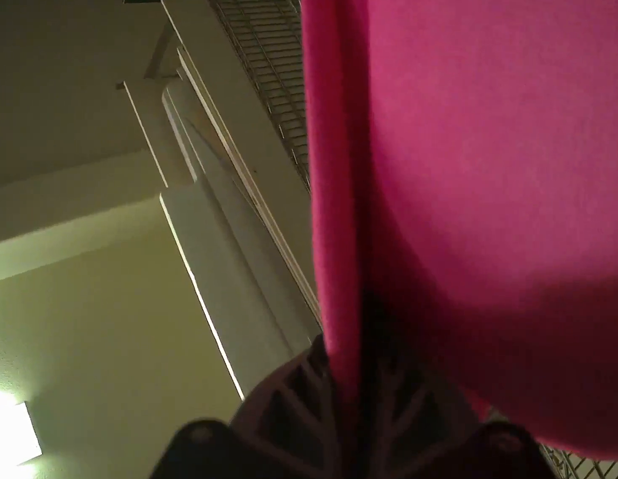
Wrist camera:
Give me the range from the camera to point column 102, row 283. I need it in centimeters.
179.4
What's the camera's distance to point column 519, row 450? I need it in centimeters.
6.8
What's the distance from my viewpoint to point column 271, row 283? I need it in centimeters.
74.8
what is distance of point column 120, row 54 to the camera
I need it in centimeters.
199.1
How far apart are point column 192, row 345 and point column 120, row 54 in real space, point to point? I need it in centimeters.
145.0
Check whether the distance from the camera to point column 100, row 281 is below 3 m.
yep
